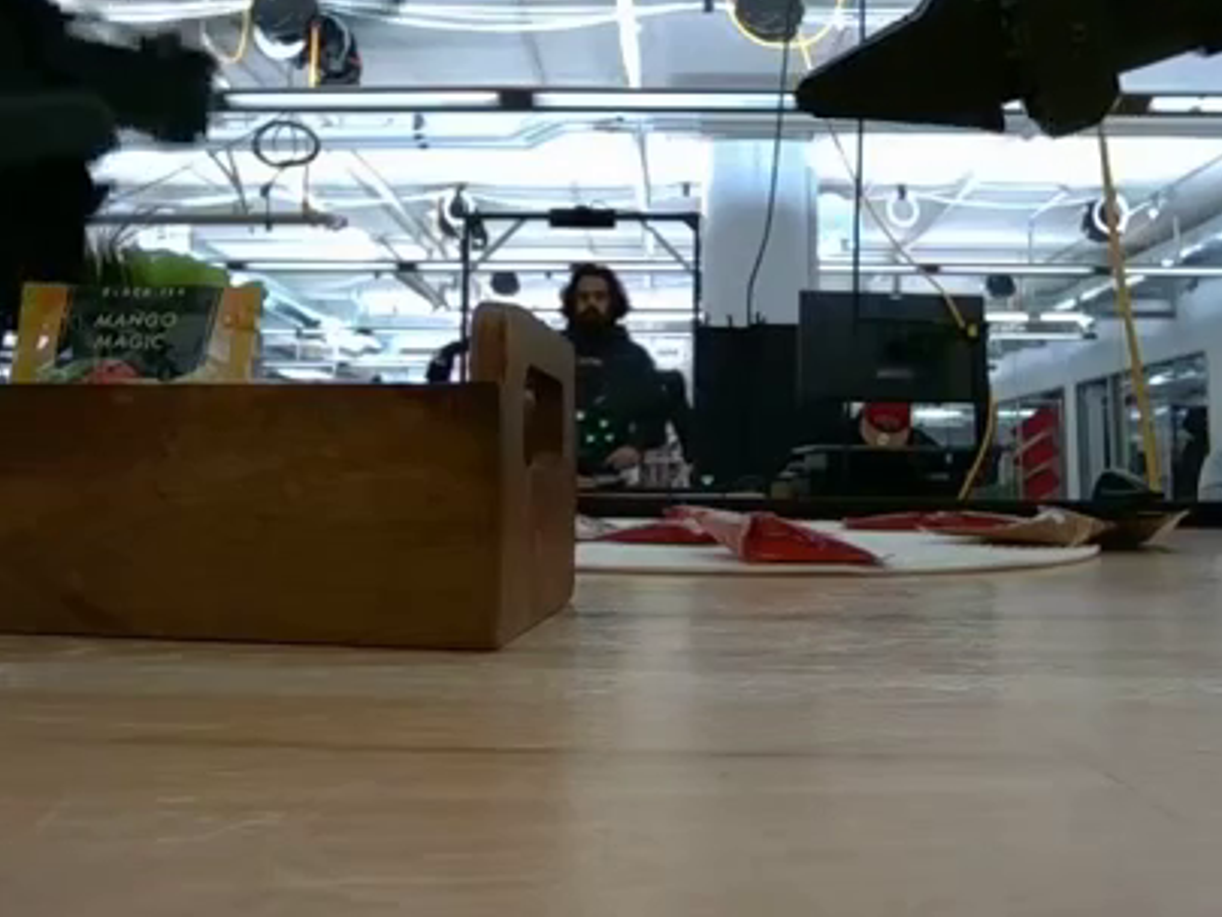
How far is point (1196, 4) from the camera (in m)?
0.319
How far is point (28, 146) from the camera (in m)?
0.314
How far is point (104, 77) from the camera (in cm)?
38.5
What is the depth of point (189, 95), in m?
0.406
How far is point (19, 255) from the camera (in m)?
0.361
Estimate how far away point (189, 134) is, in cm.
40.6
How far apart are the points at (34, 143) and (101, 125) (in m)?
0.020
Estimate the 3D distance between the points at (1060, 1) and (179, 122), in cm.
33.5
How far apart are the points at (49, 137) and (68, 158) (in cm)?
0.8
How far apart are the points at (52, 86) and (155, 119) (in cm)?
7.8
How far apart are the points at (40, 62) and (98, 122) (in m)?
0.083
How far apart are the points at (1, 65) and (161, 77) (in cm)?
5.5
